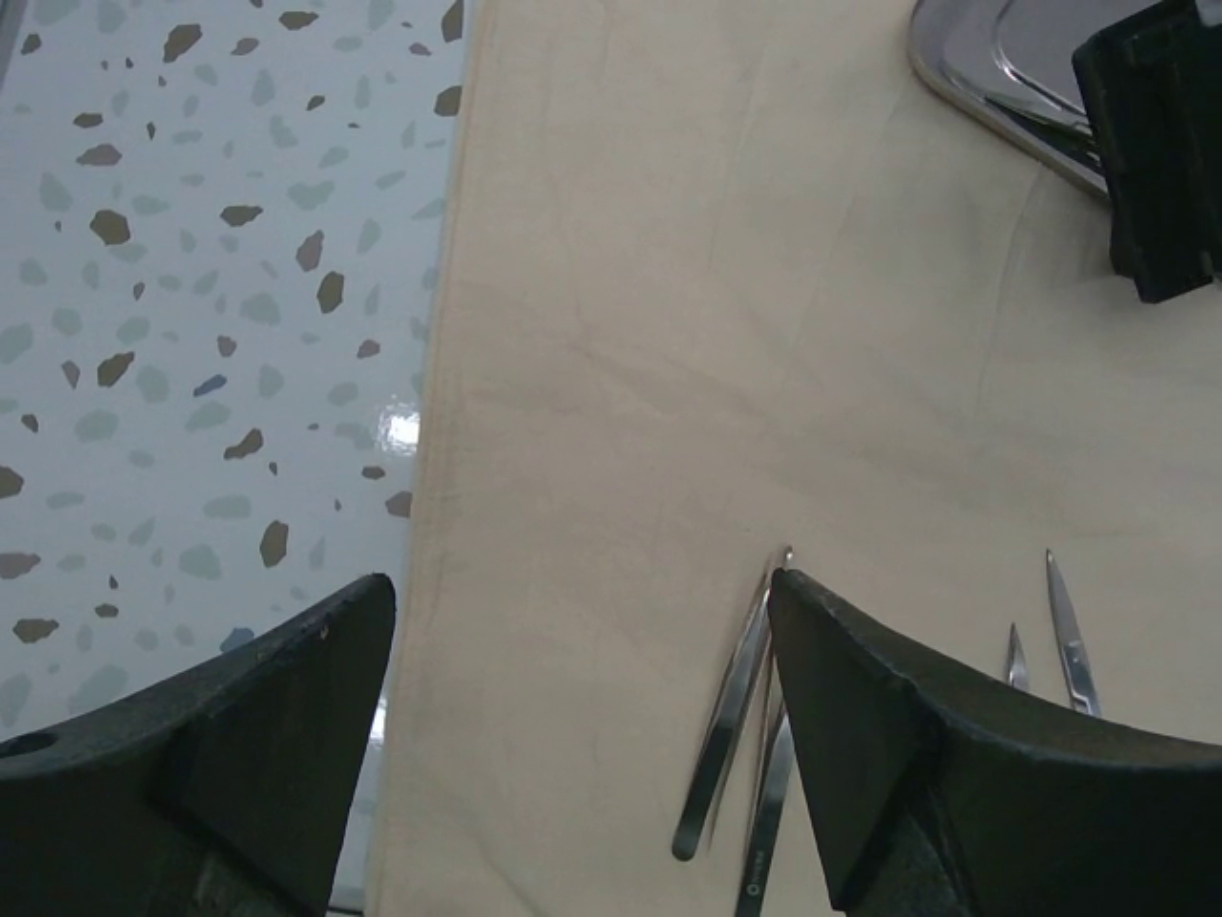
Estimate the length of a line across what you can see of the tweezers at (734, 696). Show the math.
True size ≈ 13.5 cm
Opposite edges: (682, 858), (782, 549)
Size in the image = √((782 − 682)² + (858 − 549)²) = 325 px
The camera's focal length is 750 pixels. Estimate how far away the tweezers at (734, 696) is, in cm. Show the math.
Depth = focal length × true size ÷ size in the image = 750 × 13.5 ÷ 325 = 31.2 cm
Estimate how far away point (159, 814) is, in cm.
7.1
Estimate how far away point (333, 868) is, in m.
0.12
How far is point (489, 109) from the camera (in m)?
0.36
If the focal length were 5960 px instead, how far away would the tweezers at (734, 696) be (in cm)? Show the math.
Depth = focal length × true size ÷ size in the image = 5960 × 13.5 ÷ 325 = 247.6 cm
